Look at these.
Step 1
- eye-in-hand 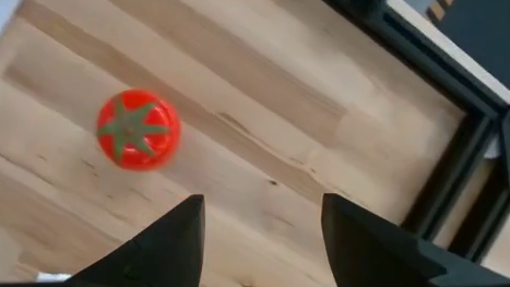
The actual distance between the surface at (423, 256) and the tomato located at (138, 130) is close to 19 centimeters.
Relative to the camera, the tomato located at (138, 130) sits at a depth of 22 centimeters.
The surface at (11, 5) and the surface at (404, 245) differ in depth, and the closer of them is the surface at (404, 245).
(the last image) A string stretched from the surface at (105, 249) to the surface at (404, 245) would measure 24 centimeters.
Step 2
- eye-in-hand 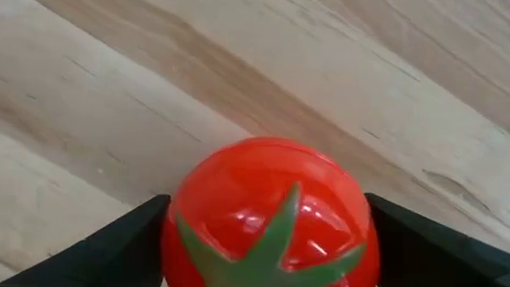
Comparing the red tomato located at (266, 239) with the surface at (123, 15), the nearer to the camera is the red tomato located at (266, 239).
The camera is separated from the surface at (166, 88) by 11 centimeters.
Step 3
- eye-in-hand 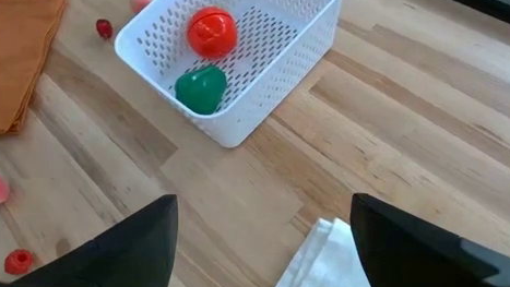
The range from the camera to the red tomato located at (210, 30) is 37 centimeters.
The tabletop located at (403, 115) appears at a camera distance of 35 centimeters.
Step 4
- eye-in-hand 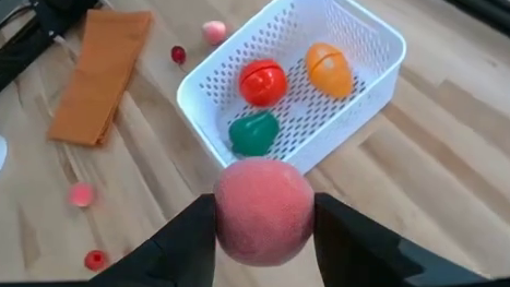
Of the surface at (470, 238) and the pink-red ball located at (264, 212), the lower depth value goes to the pink-red ball located at (264, 212).
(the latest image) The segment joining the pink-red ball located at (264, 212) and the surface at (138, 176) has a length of 40 centimeters.
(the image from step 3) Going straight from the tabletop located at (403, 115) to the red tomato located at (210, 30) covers 21 centimeters.
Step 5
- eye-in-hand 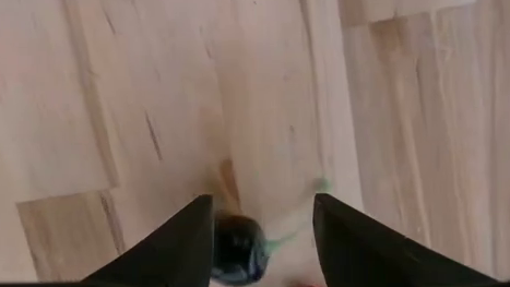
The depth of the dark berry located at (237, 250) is 12 centimeters.
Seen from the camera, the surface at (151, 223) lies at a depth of 13 centimeters.
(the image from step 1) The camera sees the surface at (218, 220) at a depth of 28 centimeters.
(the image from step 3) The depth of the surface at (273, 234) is 32 centimeters.
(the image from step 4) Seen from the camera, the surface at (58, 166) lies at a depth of 52 centimeters.
